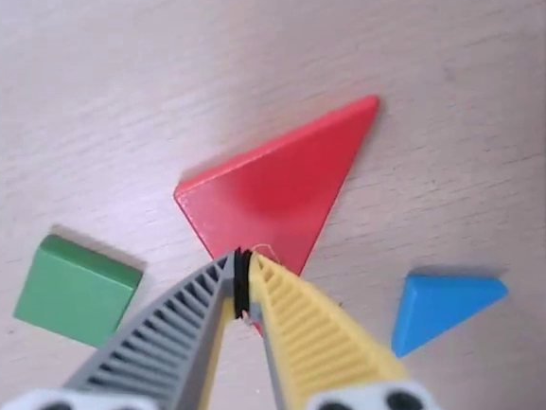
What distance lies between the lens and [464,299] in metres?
0.154

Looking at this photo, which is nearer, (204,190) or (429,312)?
(204,190)

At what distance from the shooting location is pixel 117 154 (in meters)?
0.135

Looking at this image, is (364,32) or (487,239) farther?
(487,239)

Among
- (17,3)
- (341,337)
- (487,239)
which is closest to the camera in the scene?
(341,337)

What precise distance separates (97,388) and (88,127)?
0.082 meters

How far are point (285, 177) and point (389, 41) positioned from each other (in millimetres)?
48

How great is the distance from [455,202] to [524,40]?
0.051 m

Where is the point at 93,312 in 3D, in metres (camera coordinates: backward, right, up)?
(-0.155, -0.065, -0.039)

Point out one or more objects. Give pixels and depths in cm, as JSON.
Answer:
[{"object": "small blue triangle", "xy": [440, 299], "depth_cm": 15.3}, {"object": "green square", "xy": [75, 286], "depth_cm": 14.9}, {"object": "red triangle", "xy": [275, 183], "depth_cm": 13.4}]

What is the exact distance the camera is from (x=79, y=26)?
117 millimetres

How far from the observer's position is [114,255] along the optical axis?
0.152 metres

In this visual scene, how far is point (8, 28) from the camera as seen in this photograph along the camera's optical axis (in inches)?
4.64

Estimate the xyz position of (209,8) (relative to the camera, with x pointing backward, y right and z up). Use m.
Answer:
(-0.115, -0.017, 0.053)

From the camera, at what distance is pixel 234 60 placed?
0.121 metres

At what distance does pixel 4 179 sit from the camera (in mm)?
139

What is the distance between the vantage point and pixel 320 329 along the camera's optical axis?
0.096 meters

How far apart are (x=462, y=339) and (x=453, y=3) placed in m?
0.124
